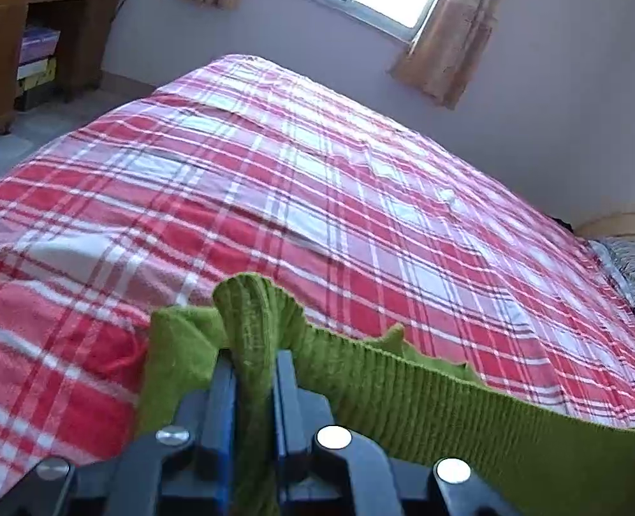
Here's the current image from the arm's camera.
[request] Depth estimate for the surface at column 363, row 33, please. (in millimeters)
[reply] 1776 mm.
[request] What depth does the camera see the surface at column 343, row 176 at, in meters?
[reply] 0.567 m.
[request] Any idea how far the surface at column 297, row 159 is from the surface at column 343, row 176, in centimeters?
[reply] 7.9 cm.
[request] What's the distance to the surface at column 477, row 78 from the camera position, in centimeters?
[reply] 184.8 cm.
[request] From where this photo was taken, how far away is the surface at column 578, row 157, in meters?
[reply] 2.033 m.
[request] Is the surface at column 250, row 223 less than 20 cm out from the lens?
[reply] No.
